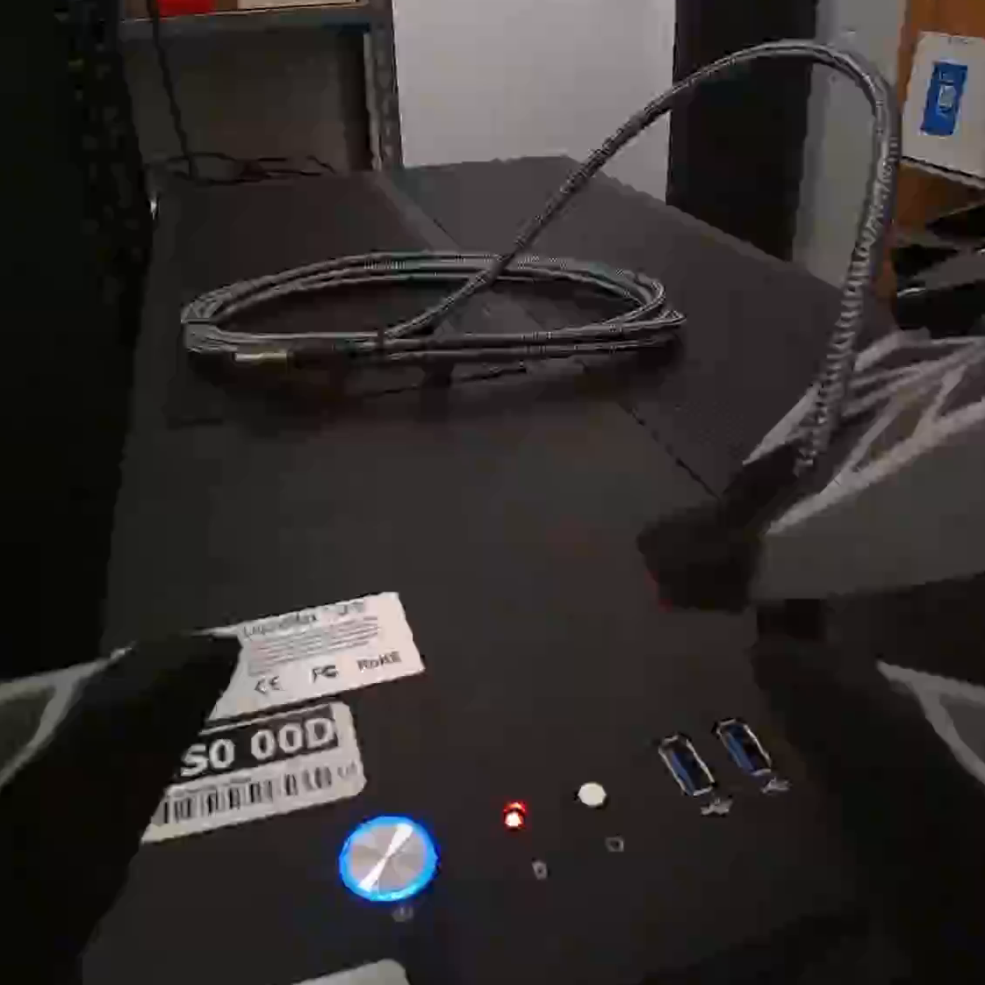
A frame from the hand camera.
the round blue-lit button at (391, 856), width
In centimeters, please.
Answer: Around 1.8 cm, I'd say.
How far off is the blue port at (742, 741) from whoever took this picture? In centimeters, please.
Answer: Roughly 17.3 cm from the viewpoint.
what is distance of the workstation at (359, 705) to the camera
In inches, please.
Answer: Roughly 7.2 in from the viewpoint.
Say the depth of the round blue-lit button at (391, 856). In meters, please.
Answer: Maybe 0.151 m.
